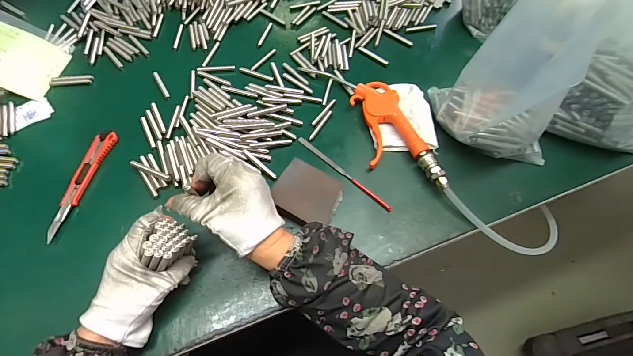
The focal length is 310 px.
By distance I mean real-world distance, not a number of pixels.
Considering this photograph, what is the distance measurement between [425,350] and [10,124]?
0.60 m

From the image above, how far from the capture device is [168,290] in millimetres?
313

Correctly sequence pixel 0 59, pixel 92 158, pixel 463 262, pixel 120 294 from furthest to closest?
1. pixel 463 262
2. pixel 0 59
3. pixel 92 158
4. pixel 120 294

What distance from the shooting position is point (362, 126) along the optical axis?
1.538 ft

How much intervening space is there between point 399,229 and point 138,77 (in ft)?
1.49

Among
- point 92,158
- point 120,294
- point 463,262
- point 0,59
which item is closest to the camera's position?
point 120,294

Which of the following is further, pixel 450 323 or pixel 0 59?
pixel 0 59

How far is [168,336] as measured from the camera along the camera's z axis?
32.9cm

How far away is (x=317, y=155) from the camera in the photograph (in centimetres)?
43.6

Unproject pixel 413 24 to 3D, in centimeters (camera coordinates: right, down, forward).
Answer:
(17.7, -28.2, 57.7)

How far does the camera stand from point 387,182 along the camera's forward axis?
0.43m

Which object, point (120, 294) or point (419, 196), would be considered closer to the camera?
point (120, 294)

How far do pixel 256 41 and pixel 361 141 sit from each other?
0.26 metres

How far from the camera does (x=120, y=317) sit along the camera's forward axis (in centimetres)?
29.2

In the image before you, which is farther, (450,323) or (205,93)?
(205,93)

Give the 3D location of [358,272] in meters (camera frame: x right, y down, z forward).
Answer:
(0.042, 0.093, 0.309)

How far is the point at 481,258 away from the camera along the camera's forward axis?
3.990 ft

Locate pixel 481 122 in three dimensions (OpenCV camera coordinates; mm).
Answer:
(195, -66, 373)

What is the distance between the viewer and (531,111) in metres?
0.40

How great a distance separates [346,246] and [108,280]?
0.23 meters

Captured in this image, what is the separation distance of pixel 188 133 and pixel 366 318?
0.33 meters

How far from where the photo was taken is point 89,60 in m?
0.51

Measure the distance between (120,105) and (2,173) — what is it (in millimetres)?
167
